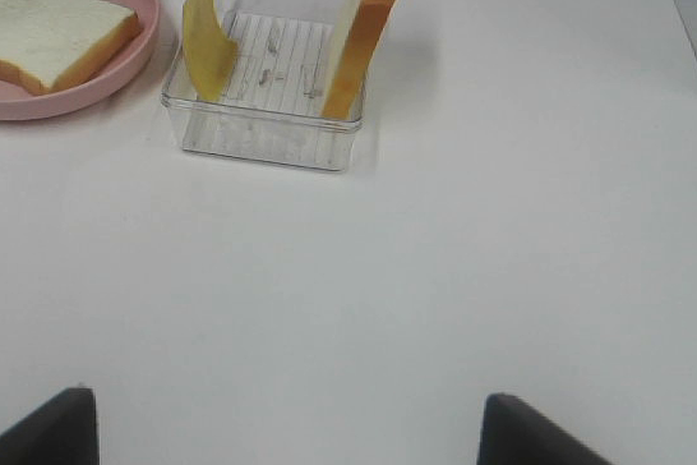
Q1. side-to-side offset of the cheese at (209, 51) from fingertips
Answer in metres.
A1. 0.054 m to the left.

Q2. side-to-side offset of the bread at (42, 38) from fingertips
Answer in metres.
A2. 0.174 m to the left.

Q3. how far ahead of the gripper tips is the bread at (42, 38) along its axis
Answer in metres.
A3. Estimated 0.399 m.

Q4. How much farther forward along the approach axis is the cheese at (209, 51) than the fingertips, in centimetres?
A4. It's 39.7 cm.

